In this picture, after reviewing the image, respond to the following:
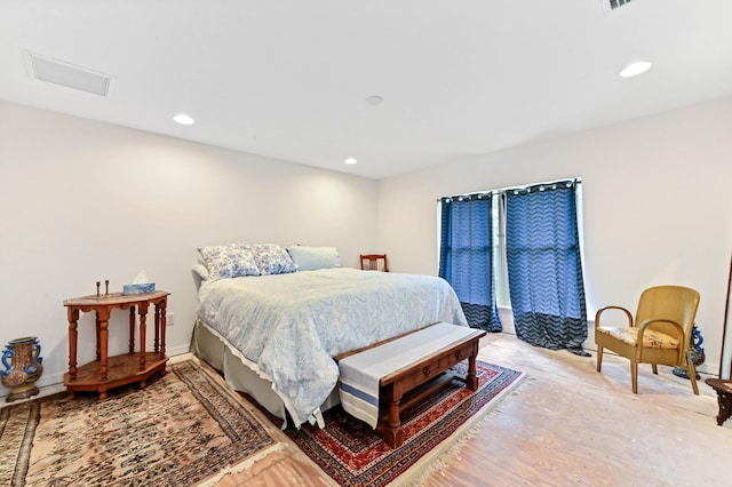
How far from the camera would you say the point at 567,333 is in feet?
10.5

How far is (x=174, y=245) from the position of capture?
3131mm

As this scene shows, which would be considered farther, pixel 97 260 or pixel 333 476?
pixel 97 260

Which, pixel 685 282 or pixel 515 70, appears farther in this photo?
pixel 685 282

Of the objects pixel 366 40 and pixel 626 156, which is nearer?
pixel 366 40

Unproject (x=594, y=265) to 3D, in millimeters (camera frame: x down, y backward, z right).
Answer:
(232, -3127, 2373)

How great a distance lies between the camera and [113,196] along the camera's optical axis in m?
2.79

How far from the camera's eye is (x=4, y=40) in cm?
167

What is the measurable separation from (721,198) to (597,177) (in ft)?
2.88

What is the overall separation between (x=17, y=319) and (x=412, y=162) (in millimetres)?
4283

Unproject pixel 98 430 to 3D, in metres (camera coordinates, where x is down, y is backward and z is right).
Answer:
(1.14, -1.83, -1.62)

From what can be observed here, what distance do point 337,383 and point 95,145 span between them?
9.77 feet

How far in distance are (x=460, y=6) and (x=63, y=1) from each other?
190cm

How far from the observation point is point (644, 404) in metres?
2.09

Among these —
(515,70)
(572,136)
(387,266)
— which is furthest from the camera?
(387,266)

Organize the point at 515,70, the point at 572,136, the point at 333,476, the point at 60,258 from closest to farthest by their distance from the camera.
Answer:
the point at 333,476 < the point at 515,70 < the point at 60,258 < the point at 572,136

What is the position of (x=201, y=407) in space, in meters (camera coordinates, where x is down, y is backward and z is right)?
(1.14, -2.09, -1.14)

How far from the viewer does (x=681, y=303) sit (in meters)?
2.41

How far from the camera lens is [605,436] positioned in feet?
5.77

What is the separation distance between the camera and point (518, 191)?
11.8 ft

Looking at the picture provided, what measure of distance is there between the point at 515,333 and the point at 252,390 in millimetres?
3100

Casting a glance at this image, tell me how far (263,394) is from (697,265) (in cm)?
366

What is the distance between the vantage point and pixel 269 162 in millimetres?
3912
